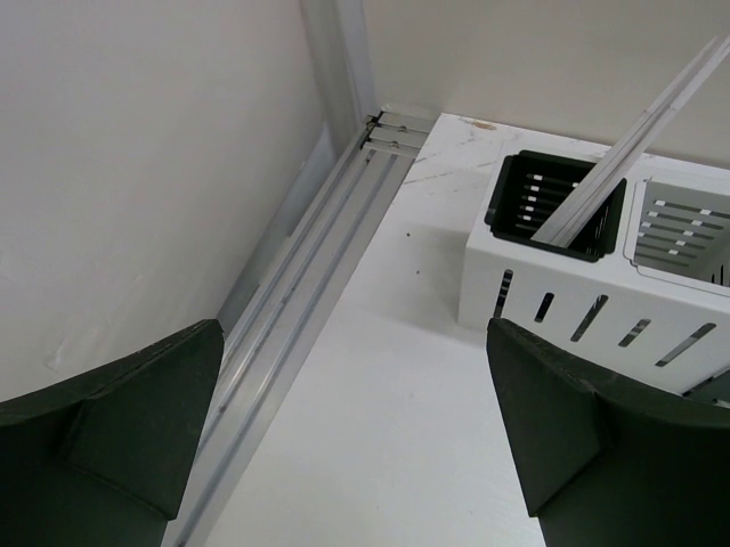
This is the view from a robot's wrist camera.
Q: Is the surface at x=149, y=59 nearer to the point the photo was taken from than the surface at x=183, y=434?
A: nope
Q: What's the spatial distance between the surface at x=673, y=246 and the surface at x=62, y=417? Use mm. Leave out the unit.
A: 404
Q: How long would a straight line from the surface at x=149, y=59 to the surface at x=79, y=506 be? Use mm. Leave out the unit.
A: 363
